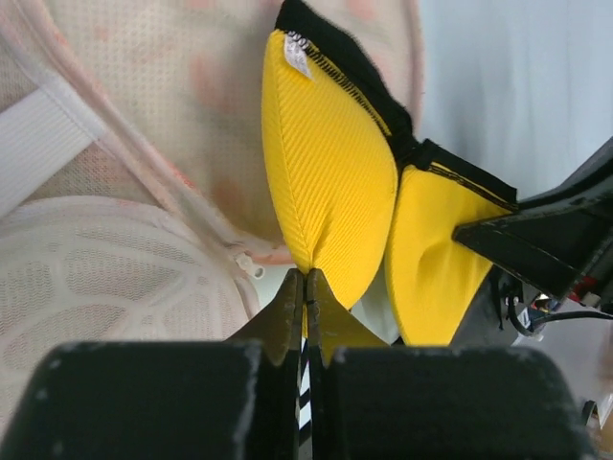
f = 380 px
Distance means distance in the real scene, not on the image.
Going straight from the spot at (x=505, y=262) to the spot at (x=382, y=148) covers 5 inches.
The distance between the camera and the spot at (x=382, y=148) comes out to 8 inches.
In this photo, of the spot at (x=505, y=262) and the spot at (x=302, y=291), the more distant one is the spot at (x=505, y=262).
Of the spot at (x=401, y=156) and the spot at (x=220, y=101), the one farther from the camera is the spot at (x=401, y=156).
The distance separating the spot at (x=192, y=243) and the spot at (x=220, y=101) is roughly 3 inches.
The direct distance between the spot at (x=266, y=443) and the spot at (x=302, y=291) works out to 3 inches.
